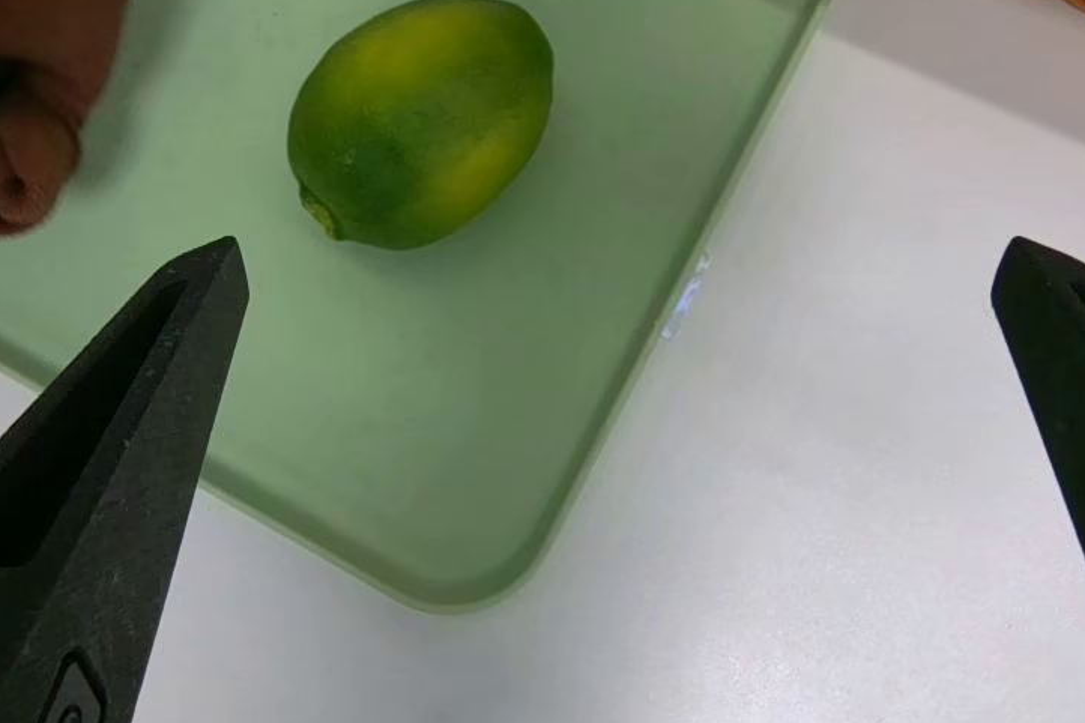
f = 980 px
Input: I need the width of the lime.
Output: 3 inches.
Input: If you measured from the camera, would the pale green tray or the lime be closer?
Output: The lime.
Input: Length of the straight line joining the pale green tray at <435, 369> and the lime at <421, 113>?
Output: 4 inches.
